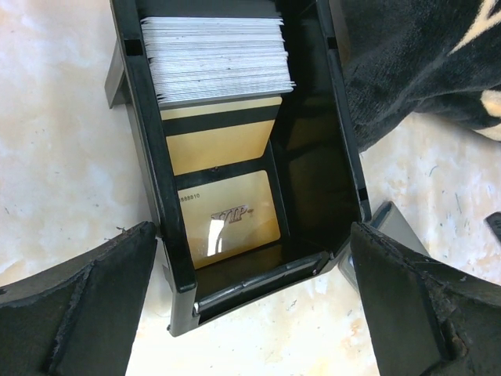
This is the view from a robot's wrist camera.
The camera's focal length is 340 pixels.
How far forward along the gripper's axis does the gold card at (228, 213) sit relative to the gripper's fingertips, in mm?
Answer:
59 millimeters in the pointing direction.
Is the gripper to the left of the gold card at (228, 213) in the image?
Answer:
No.
